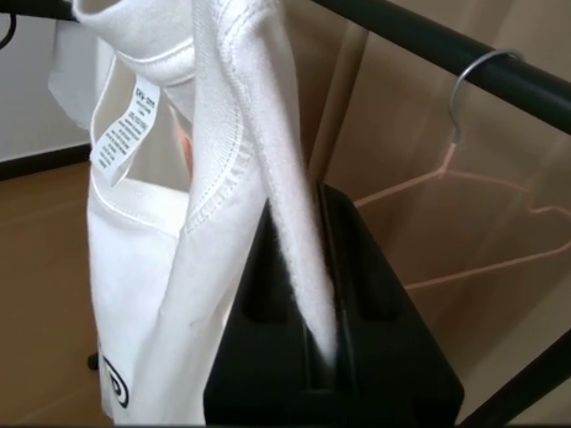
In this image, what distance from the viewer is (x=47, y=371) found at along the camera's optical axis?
1.136 m

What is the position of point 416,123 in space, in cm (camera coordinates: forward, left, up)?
(61.7, -20.3, 13.9)

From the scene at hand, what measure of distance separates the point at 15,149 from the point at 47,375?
38.38 inches

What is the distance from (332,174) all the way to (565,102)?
21.50 inches

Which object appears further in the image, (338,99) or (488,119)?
(338,99)

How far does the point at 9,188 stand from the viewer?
162.8 centimetres

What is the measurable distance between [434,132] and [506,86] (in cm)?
36.0

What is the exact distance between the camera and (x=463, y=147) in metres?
0.565

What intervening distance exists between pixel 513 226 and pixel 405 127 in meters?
0.214

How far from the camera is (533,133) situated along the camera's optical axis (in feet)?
1.626

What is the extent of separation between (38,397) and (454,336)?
109.6cm

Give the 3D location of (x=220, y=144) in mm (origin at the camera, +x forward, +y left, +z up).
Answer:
(133, 22, 23)

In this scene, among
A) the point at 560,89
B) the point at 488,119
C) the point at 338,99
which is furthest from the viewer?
the point at 338,99

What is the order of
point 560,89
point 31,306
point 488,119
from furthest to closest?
point 31,306 > point 488,119 > point 560,89

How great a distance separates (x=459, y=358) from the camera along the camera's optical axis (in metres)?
0.718

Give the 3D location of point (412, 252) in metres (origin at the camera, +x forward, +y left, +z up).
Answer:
(0.702, -0.224, -0.068)

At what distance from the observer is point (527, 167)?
0.518 meters

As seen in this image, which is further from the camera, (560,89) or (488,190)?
(488,190)

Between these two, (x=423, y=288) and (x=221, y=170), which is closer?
(x=221, y=170)

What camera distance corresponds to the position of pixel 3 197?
5.195 ft

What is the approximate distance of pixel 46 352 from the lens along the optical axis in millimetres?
1176

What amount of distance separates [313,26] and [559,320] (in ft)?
2.005

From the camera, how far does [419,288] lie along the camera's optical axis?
0.730 meters
